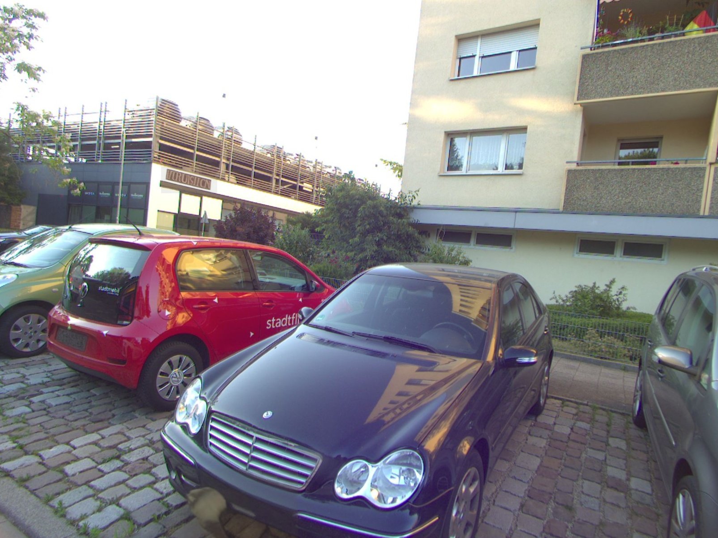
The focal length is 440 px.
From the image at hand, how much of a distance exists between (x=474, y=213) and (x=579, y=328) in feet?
15.1

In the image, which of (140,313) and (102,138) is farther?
(102,138)

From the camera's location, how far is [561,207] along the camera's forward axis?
11459 mm

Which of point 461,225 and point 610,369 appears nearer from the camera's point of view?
point 610,369

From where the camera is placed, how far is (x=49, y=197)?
111ft

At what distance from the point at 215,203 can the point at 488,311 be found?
103 ft

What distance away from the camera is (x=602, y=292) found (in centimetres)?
911

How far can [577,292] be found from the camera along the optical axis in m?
9.39

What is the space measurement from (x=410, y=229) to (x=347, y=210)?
6.69 feet

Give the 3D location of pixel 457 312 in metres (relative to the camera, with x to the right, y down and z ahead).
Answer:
(1.08, 0.46, 4.85)

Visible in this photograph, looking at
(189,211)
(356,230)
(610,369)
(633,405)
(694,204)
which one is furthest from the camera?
(189,211)

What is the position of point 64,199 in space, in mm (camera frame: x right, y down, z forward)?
(-21620, -4896, 32758)

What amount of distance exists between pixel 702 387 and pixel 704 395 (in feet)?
0.26

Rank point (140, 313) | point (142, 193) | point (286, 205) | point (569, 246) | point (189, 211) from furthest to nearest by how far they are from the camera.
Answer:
point (286, 205) > point (189, 211) > point (142, 193) > point (569, 246) > point (140, 313)

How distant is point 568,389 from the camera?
546 centimetres

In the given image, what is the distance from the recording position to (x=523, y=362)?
2.85 meters

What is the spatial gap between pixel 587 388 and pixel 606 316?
4198 millimetres

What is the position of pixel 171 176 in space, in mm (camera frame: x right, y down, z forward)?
(-12181, -5752, 28955)

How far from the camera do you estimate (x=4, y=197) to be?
29609 mm

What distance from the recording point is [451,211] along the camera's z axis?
1246 centimetres

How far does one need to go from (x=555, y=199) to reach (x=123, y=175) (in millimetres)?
27395

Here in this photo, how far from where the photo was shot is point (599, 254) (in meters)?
11.1
